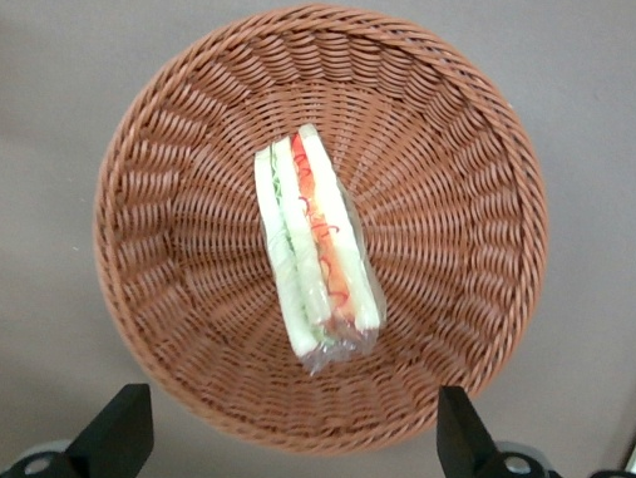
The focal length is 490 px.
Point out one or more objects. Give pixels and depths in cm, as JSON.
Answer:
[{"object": "basket", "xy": [169, 306], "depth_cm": 35.4}]

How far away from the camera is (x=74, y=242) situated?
0.375m

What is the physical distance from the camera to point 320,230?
265mm

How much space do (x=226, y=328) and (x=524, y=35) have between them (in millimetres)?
300

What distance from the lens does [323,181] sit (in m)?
0.281

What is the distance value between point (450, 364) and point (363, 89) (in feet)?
0.653

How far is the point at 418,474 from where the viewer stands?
39.0 cm

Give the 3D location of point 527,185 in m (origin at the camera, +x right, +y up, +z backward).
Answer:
(0.129, 0.033, -0.294)

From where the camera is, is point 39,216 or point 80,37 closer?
point 80,37

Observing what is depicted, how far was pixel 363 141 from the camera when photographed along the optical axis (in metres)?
0.337

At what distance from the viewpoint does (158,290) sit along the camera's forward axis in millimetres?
350

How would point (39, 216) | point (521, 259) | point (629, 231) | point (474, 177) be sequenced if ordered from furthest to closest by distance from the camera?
point (39, 216) > point (629, 231) > point (474, 177) > point (521, 259)

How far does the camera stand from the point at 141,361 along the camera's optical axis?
333mm

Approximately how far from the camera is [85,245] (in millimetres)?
375

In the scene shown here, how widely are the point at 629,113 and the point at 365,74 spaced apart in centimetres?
19.2

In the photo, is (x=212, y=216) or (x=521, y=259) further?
(x=212, y=216)

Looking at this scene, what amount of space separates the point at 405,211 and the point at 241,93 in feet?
0.457

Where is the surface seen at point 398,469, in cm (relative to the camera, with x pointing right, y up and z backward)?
(6.5, -18.7, -39.0)
